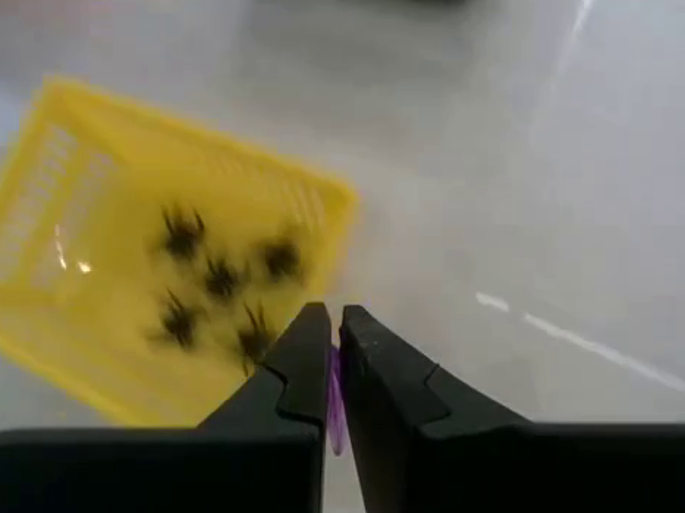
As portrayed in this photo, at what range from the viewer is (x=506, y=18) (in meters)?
0.237

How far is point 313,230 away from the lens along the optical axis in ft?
0.727

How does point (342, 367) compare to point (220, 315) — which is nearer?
point (342, 367)

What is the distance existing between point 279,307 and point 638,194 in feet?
0.534

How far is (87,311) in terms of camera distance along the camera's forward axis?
232 mm

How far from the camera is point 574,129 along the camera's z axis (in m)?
0.223

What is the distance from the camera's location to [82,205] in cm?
23.4

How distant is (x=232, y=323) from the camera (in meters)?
0.221

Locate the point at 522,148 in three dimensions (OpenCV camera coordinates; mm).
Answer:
(81, -49, 225)

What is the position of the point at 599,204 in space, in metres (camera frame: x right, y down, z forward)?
(0.110, -0.022, 0.216)

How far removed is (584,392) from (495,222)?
3.09 inches

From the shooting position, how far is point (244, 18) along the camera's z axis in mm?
257

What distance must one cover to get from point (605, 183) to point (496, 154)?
4.7cm

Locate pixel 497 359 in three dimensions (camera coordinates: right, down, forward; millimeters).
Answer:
(65, 44, 209)

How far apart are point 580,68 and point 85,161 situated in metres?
0.239

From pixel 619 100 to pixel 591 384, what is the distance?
0.411ft

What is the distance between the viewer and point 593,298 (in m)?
0.209

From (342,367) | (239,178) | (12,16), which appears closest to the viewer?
(342,367)

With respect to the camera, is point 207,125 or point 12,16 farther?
point 12,16

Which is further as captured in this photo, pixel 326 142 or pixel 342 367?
pixel 326 142

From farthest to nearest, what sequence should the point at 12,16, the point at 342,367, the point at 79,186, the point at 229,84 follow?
the point at 12,16, the point at 229,84, the point at 79,186, the point at 342,367

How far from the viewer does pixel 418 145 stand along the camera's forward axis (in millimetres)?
231

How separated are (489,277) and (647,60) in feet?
0.398
